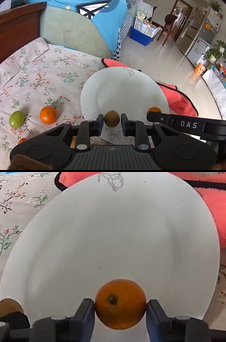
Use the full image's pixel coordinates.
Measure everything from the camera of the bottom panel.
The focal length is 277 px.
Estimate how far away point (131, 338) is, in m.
0.18
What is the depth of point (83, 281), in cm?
22.8
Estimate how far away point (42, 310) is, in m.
0.23
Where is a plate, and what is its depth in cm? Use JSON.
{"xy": [63, 229], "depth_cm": 27.2}
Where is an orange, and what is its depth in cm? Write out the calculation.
Pixel: (120, 304)
Edges: (117, 279), (124, 329)
Apparent span = √((124 - 117)² + (329 - 279)²) = 50 px
True span ≈ 2.6 cm
Depth = focal length × true span / apparent span = 277 × 2.6 / 50 = 14.4 cm
